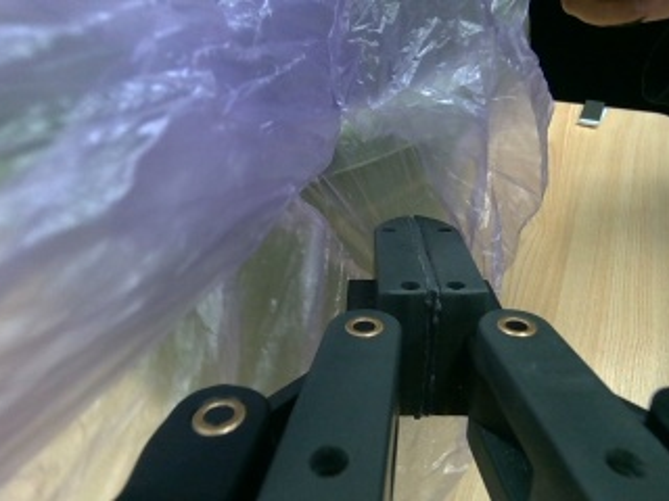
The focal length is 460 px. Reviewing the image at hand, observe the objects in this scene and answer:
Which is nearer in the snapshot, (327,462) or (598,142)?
(327,462)

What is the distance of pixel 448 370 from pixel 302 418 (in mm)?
36

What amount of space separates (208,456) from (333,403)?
0.051ft

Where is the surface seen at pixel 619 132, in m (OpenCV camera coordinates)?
(0.296, -0.123, 0.443)

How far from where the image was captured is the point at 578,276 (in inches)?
12.22

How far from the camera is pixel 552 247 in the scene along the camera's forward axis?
0.34 metres

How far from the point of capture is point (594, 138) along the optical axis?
1.436 feet

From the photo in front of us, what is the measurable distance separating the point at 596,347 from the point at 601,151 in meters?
0.24

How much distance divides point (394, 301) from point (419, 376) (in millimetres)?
15

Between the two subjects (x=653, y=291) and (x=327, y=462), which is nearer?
(x=327, y=462)

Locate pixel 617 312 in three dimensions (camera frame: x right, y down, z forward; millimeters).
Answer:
(188, 41, 284)

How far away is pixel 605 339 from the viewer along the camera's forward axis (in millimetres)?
270

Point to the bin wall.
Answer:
(377, 186)

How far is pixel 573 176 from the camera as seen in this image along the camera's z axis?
0.40m

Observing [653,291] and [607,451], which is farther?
[653,291]

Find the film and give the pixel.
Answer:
(143, 157)

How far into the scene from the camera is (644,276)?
0.30 metres

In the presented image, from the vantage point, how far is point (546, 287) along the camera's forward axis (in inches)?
12.11

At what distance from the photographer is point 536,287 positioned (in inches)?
12.16
